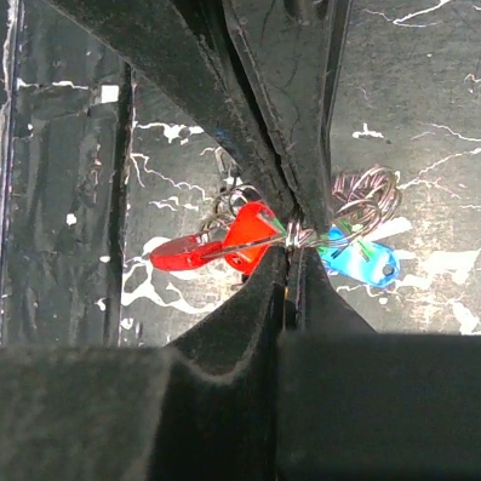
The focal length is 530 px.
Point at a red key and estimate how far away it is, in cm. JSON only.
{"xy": [176, 259], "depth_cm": 28.2}
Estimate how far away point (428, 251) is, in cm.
28.4
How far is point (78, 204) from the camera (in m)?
0.30
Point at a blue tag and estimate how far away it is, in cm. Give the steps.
Position in the image: (365, 262)
Edges: (328, 247), (399, 274)
Span in the image = sqrt((399 - 328)**2 + (274 - 247)**2) = 76 px
Real span ~ 4.1 cm
Distance = focal length * real span / span in the image = 530 * 4.1 / 76 = 28.6 cm
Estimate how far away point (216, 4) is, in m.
0.09
